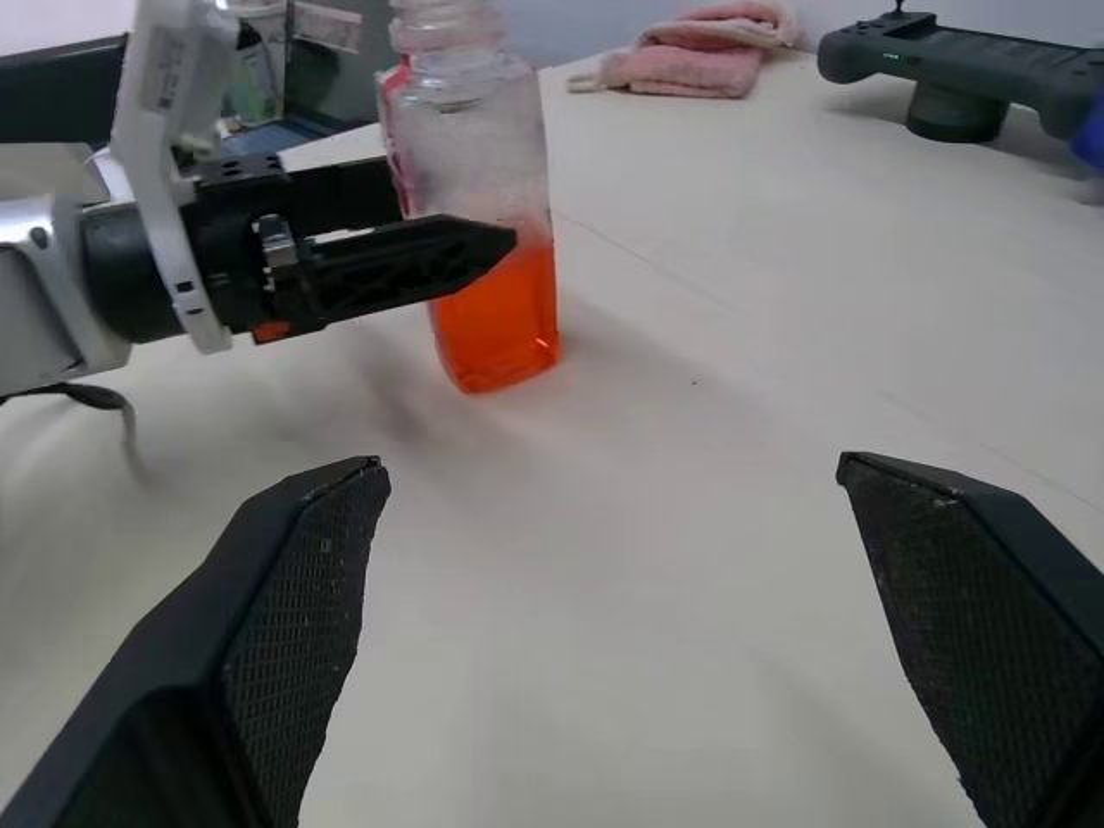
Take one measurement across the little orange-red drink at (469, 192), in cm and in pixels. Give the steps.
Physical size ≈ 5.7 cm
Endpoints: (400, 201), (547, 183)
Apparent size = √((547 - 400)² + (201 - 183)²) = 148 px
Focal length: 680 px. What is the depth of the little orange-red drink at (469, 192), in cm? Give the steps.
Distance = focal length × physical size / apparent size = 680 × 5.7 / 148 = 26.2 cm
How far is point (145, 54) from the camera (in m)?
0.183
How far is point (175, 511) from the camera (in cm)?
26.0
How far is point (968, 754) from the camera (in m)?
0.072
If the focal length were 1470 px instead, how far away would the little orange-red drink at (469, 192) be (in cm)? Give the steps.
Distance = focal length × physical size / apparent size = 1470 × 5.7 / 148 = 56.6 cm
